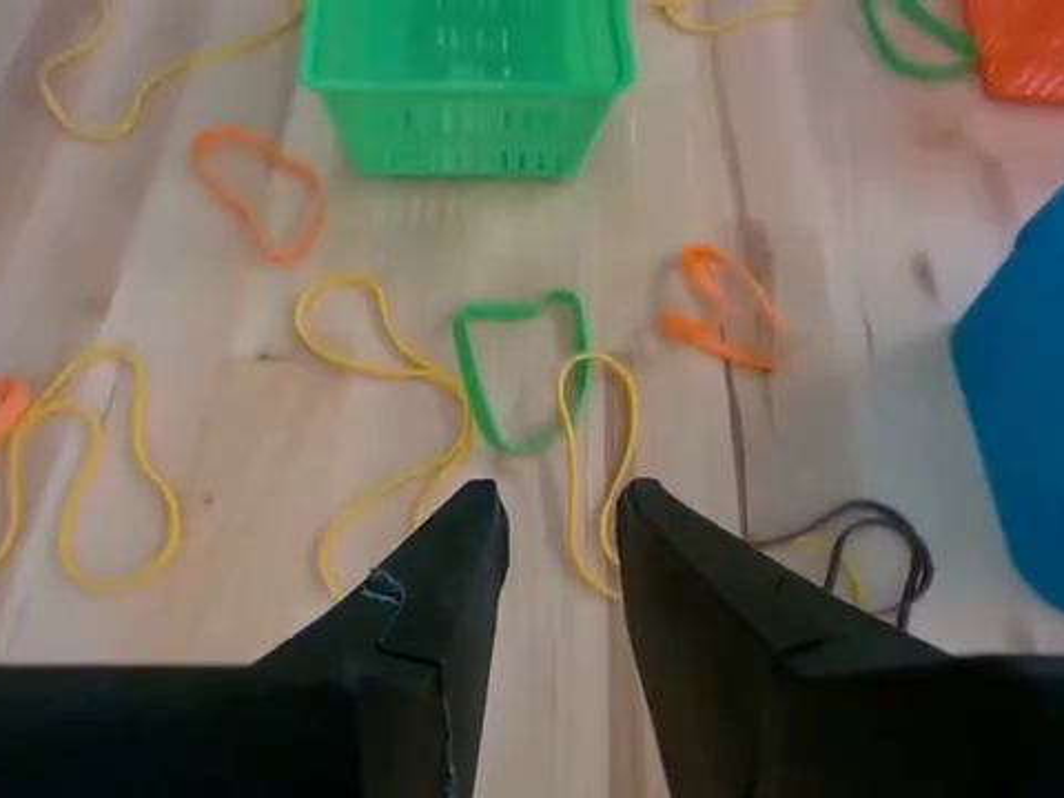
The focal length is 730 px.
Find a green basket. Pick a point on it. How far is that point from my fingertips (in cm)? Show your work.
Where the fingertips would meet: pixel (571, 516), depth ≈ 10.9 cm
Green basket: pixel (468, 87), depth ≈ 23.6 cm
Forward = object depth - fingertip depth = 23.6 - 10.9 = 12.7 cm
Right of the fingertips ≈ -2.1 cm
Down from the fingertips ≈ -11.9 cm
Distance = √(forward² + right² + down²) = √(12.7² + (-2.1)² + (-11.9)²) = 17.5 cm
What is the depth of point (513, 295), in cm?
26.7
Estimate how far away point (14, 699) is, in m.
0.034
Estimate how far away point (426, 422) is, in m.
0.242
